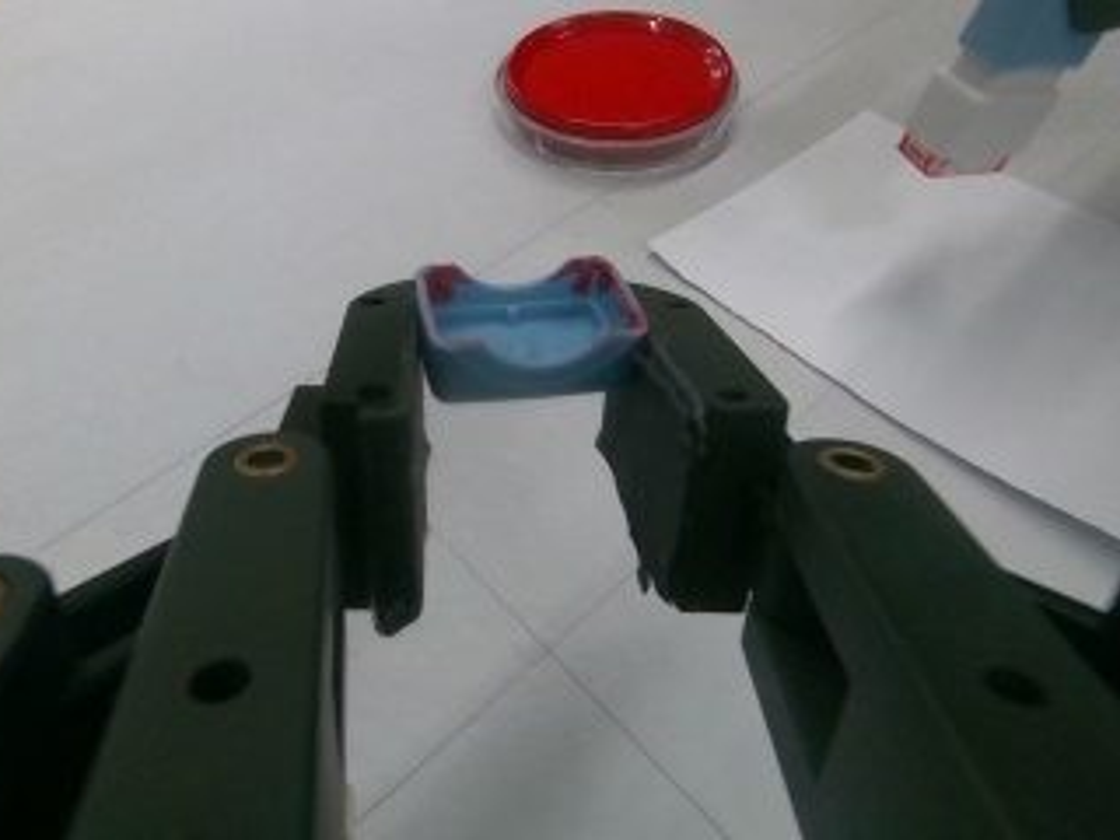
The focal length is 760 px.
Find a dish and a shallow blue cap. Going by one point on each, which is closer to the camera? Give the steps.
Dish: at (617, 71), depth: about 25.6 cm
Shallow blue cap: at (530, 334), depth: about 8.5 cm
Depths: 8.5 < 25.6
Closer to the camera: shallow blue cap
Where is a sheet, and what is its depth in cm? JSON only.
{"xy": [988, 334], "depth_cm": 19.3}
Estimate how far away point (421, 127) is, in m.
0.26
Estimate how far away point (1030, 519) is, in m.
0.16
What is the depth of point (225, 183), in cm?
25.1
